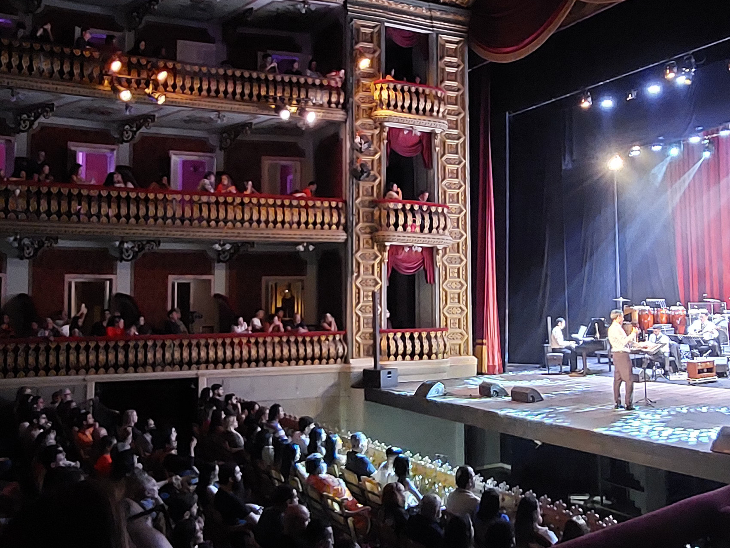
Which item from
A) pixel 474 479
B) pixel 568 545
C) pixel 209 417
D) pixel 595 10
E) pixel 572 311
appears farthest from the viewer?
pixel 572 311

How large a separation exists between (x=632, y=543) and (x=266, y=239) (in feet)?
41.6

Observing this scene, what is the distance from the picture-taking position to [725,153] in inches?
660

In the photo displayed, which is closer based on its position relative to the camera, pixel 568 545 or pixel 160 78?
pixel 568 545

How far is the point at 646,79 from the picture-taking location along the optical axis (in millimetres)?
13948

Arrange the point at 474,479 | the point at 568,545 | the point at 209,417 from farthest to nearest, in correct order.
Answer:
the point at 209,417 → the point at 474,479 → the point at 568,545

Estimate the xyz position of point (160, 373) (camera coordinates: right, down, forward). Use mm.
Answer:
(-3575, 1728, 13229)

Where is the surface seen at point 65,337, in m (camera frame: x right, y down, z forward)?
(-5.04, 1.06, 12.76)

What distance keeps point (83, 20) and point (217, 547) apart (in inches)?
492

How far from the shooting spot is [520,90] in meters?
15.4

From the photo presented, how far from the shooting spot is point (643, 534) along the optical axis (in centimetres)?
217

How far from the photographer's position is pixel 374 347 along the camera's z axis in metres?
14.3

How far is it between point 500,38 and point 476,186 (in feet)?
10.7

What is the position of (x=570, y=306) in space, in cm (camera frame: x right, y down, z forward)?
(493, 76, 1764)

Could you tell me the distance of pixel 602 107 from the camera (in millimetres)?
15698

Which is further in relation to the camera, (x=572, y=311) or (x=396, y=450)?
(x=572, y=311)

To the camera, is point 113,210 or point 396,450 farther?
point 113,210

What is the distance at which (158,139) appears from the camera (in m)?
15.7

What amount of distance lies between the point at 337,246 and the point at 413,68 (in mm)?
4283

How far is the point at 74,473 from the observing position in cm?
418

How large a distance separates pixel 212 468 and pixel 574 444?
4298 millimetres

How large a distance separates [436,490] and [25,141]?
1089cm

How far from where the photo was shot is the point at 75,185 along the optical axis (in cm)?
1306
